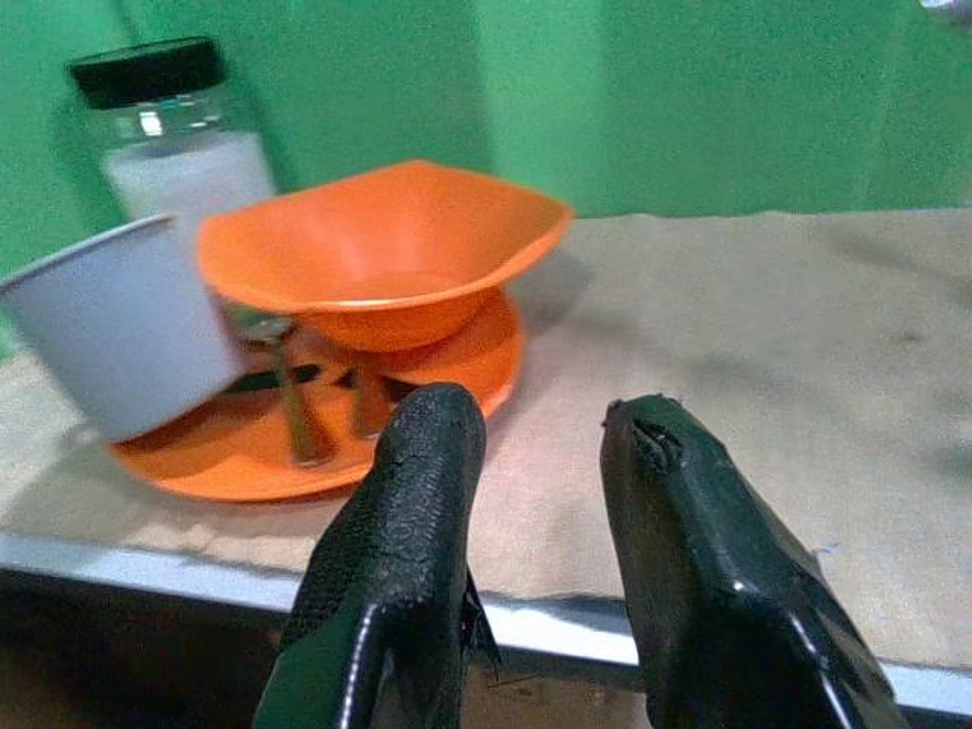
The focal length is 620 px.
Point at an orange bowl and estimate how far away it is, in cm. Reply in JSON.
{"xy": [386, 258], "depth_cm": 38.0}
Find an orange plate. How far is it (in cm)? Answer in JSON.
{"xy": [224, 451], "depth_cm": 28.4}
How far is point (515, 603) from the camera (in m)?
0.214
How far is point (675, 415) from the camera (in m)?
0.084
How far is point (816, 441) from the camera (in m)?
0.253
